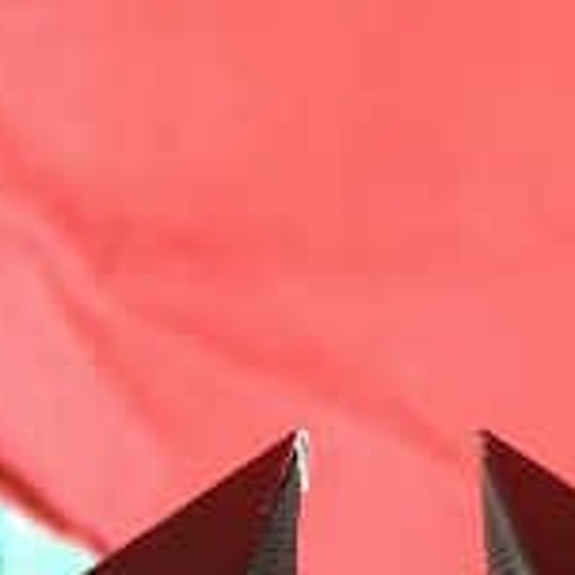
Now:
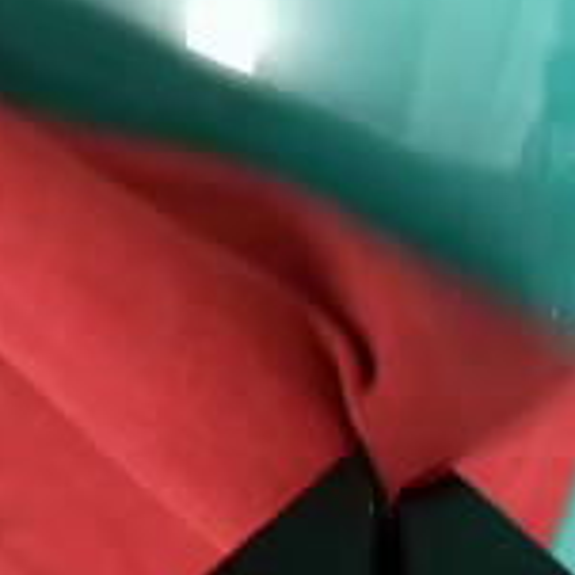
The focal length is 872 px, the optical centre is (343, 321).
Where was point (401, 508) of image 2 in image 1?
on the gripper
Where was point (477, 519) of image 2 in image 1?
on the gripper
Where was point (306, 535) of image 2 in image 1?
on the gripper
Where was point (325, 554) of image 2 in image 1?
on the gripper
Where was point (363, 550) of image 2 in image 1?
on the gripper
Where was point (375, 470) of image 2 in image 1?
on the gripper
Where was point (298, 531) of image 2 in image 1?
on the gripper
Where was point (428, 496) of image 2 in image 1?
on the gripper
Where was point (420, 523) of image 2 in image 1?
on the gripper
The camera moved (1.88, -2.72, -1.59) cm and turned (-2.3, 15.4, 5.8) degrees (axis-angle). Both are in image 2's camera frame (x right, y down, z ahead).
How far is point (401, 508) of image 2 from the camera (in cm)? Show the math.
Match in image 1: it moves with the camera, so can't triangulate
Estimated depth ≈ 13.9 cm
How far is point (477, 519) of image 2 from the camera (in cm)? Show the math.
Match in image 1: it moves with the camera, so can't triangulate
Estimated depth ≈ 12.7 cm
